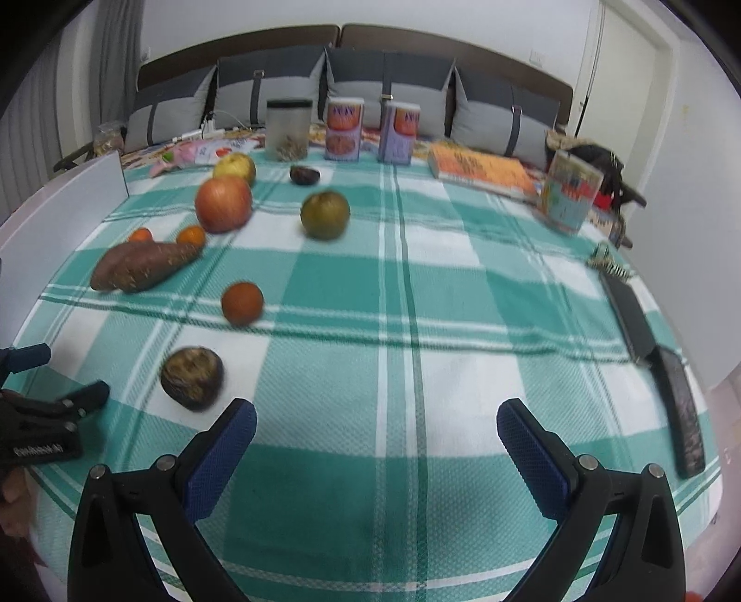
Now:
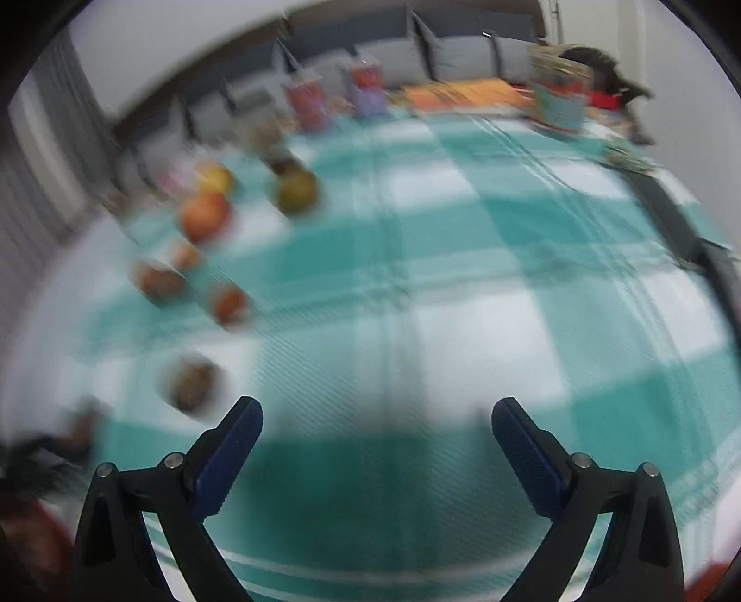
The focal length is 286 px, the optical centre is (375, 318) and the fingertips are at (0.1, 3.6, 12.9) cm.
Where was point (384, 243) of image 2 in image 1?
[400, 287]
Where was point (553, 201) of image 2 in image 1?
[542, 288]
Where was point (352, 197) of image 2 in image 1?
[373, 235]
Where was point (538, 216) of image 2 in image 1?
[528, 298]
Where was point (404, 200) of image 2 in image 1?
[419, 252]
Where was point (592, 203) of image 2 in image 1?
[572, 297]
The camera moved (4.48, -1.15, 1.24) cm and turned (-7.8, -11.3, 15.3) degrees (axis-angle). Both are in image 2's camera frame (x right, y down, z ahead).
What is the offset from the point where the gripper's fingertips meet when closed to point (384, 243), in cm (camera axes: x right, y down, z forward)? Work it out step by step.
Match in image 1: (400, 287)
Lens distortion: small
Corrected for the turn = (400, 287) rotated by (7.8, 11.3, -15.3) degrees = (444, 232)
Disparity in x = 444 - 384 = 60 px
Pixels from centre = 444 - 375 = 69 px
Depth = (focal length · move right - pixels from centre · move ahead) / disparity = (286 · 4.48 - 69 · 1.24) / 60 = (1281.28 - 85.56) / 60 = 1195.72 / 60 = 19.9 cm
Right of the camera = (x - centre x) · depth / focal length = (384 - 375) · 19.9 / 286 = 0.6 cm
Down from the camera = (y - centre y) · depth / focal length = (243 - 318) · 19.9 / 286 = -5.2 cm
Offset = (right, down, depth) - fingertips = (0.6, -5.2, 19.9) - (0.1, 3.6, 12.9) = (0.5, -8.8, 7.0) cm
Would closing now pinch that exact spot? no
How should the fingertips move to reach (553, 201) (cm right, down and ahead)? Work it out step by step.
Match in image 1: (542, 288)
Lens distortion: too large to triangulate
Depth ≈ 19.9 cm
Right of the camera ≈ 15.6 cm
Down from the camera ≈ -10.2 cm
Offset = (right, down, depth) - fingertips = (15.6, -10.2, 19.9) - (0.1, 3.6, 12.9) = (15.5, -13.8, 7.0) cm
Would closing now pinch that exact spot? no
